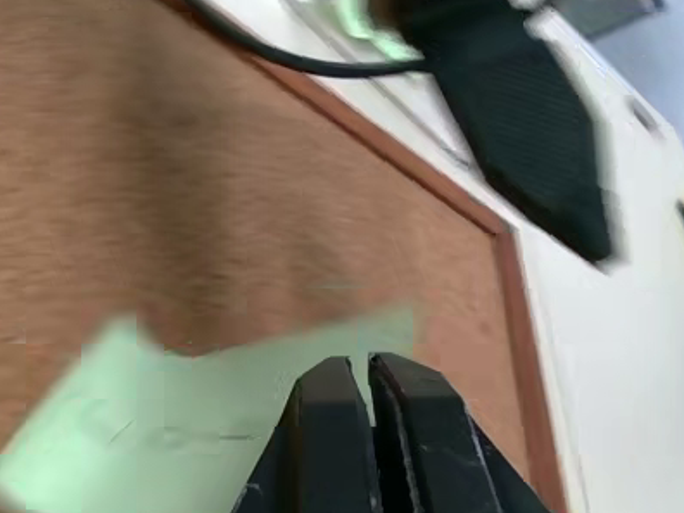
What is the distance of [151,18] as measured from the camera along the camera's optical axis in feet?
0.802

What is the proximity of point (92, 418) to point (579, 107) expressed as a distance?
0.415ft

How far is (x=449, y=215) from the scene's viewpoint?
32.6cm

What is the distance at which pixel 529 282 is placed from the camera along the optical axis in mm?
380

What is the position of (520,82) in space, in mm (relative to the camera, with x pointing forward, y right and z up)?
(155, 39, 38)

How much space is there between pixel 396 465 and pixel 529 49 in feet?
0.382

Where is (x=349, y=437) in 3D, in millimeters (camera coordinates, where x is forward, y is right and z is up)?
(72, 1, -20)

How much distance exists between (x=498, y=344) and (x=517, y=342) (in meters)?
0.013

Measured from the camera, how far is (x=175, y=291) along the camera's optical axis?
18.2 cm

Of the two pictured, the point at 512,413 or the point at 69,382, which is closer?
the point at 69,382

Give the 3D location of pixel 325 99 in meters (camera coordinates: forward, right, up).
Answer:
(0.295, -0.007, 0.067)

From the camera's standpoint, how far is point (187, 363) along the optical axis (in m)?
0.171

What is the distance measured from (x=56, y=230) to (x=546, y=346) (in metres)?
0.262

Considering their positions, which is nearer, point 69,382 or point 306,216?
point 69,382

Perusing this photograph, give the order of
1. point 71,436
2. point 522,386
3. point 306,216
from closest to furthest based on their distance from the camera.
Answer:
point 71,436
point 306,216
point 522,386

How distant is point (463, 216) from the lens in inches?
13.20

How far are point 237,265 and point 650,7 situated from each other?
0.919 meters

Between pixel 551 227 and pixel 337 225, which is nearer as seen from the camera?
pixel 551 227

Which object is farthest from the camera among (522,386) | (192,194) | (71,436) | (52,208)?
(522,386)

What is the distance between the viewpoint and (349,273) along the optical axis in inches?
9.57

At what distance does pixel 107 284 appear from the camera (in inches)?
6.61

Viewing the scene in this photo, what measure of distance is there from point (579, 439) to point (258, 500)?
29.0cm

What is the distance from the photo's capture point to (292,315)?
0.210 metres
